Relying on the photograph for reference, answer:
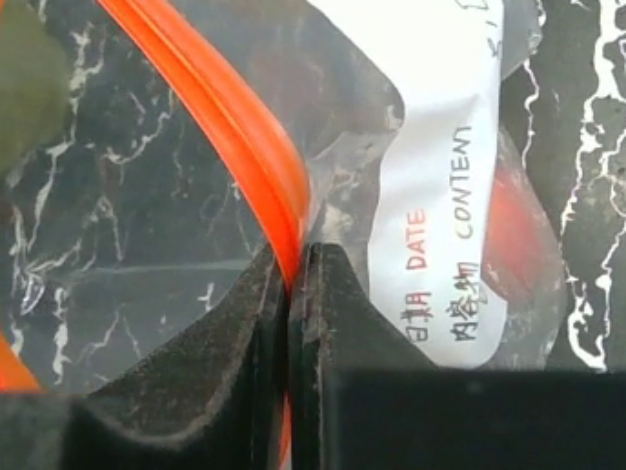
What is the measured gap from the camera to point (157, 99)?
1.539 feet

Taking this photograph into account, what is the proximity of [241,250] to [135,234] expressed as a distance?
71 mm

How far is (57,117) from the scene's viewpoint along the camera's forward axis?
0.491 metres

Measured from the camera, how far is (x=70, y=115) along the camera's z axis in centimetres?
49.0

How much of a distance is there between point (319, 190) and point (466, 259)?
0.126 ft

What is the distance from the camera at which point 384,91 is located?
157 millimetres

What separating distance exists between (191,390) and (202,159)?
38.1 centimetres

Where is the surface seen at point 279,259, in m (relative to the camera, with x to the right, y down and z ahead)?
(-0.005, 0.004, 0.129)

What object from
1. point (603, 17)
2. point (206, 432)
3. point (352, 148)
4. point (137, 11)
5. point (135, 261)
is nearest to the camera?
point (206, 432)

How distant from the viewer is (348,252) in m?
0.152

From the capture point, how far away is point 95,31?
0.484 meters

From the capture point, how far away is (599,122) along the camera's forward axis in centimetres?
38.5

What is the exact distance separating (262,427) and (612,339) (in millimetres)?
310

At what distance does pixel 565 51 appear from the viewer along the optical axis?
393 mm

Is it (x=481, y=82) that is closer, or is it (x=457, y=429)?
(x=457, y=429)

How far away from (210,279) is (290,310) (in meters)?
0.324

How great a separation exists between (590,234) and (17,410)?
1.242 feet

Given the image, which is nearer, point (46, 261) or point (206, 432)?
point (206, 432)

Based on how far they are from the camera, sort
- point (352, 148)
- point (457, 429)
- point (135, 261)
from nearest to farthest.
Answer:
point (457, 429)
point (352, 148)
point (135, 261)

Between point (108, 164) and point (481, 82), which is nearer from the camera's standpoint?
point (481, 82)

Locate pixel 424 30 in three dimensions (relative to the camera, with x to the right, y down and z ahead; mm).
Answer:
(24, -44, 164)

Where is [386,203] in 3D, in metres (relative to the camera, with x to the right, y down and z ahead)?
(0.015, -0.006, 0.156)

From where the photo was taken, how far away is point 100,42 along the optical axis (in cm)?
48.3
